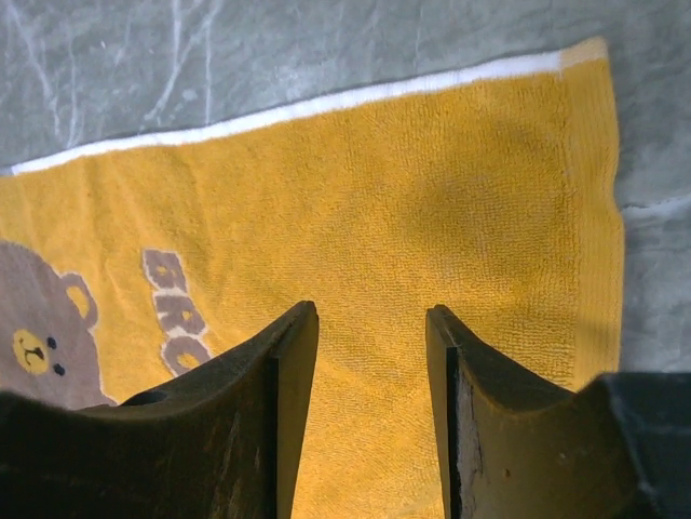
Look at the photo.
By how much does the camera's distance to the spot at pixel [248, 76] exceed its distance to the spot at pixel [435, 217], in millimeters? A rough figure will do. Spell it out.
Thirty millimetres

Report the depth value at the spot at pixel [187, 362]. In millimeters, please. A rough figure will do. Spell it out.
Two hundred sixty-four millimetres

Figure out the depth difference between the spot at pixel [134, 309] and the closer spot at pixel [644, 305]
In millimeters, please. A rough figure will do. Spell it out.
One hundred thirty-four millimetres

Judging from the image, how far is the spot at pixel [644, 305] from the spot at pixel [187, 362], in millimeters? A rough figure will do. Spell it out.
Two hundred twenty-three millimetres

